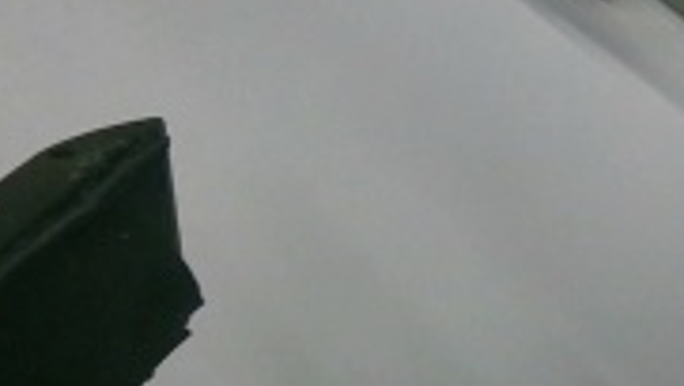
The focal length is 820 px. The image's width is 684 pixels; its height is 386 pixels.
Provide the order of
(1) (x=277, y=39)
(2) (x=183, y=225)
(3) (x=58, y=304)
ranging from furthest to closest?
1. (1) (x=277, y=39)
2. (2) (x=183, y=225)
3. (3) (x=58, y=304)

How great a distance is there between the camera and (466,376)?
142 mm

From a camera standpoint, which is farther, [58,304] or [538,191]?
[538,191]

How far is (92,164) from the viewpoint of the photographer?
0.08 metres

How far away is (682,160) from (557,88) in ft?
0.10

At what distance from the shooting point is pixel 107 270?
79mm

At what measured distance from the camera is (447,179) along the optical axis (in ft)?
0.53

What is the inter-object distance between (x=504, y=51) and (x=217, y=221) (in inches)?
2.72

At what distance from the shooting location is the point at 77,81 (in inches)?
7.27

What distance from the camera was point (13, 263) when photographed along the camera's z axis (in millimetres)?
67

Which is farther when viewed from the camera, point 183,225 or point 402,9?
point 402,9

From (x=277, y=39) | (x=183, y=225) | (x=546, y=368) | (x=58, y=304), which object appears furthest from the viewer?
(x=277, y=39)

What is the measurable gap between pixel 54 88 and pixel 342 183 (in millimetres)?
66

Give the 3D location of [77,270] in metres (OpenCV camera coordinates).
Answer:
(-0.021, 0.006, 0.075)

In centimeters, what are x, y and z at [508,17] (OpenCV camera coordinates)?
(3.7, -4.0, 18.0)

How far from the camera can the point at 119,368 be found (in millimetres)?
83

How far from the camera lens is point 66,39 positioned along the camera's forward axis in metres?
0.19

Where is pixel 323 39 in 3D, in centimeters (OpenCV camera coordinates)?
(-0.4, -3.4, 18.3)

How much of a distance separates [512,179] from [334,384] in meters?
0.05

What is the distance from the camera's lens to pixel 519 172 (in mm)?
160

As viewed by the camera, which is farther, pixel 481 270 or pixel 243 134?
pixel 243 134

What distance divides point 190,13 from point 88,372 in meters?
0.13
